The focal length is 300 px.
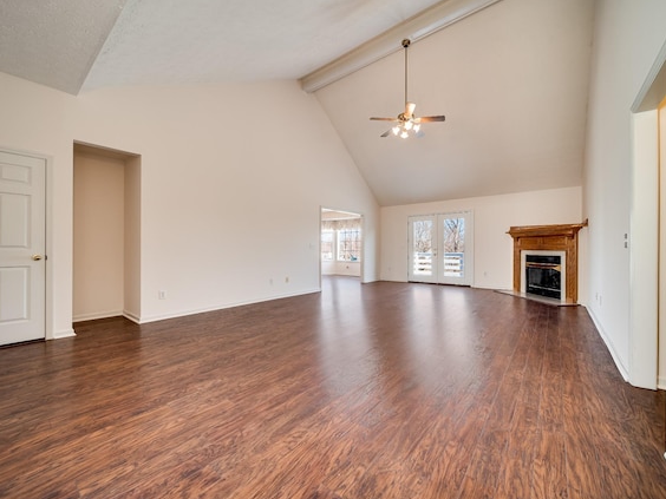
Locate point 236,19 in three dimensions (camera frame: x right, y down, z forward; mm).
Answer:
(-953, -2309, 3072)

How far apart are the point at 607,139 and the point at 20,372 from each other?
5818 millimetres

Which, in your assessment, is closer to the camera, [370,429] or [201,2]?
[370,429]

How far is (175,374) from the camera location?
2.51 metres

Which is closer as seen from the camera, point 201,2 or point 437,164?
point 201,2

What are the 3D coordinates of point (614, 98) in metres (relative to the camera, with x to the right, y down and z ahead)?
(2.59, -1.39, 2.61)

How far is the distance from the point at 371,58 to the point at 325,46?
36.9 inches

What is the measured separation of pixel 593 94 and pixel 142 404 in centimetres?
616

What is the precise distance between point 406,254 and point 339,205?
258 cm

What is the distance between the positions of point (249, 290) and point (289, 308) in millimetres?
907

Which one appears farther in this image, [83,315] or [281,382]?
[83,315]

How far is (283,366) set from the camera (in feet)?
8.63

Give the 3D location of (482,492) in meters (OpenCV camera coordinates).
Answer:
(0.62, 1.01, 1.21)

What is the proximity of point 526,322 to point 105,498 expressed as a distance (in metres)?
4.39

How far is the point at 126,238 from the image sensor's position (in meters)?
4.67

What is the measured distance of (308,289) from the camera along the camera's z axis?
6.70 metres

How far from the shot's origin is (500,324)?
3.80 metres

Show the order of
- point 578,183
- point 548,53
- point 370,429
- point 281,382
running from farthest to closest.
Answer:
point 578,183, point 548,53, point 281,382, point 370,429

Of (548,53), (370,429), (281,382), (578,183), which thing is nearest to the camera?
(370,429)

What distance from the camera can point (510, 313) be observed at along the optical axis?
176 inches

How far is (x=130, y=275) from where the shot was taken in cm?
455

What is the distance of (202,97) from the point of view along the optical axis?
478cm

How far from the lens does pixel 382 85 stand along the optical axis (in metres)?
5.61
